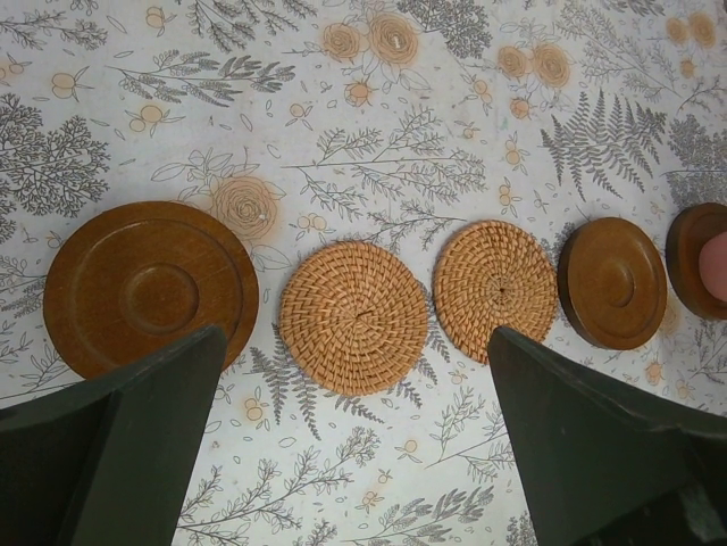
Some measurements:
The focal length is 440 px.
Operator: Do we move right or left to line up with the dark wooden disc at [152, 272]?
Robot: left
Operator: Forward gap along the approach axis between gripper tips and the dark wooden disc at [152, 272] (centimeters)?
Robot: 8 cm
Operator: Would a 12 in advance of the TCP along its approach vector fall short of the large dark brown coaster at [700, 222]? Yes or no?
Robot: no
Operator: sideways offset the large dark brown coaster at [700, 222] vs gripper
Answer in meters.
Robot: right: 0.31 m
